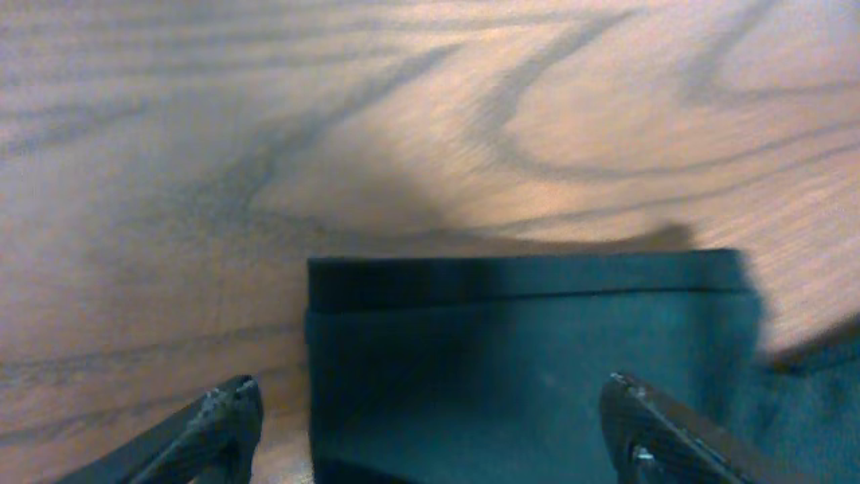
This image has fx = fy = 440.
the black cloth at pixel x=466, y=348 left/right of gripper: right
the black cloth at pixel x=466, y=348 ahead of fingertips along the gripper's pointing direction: 0.04 meters
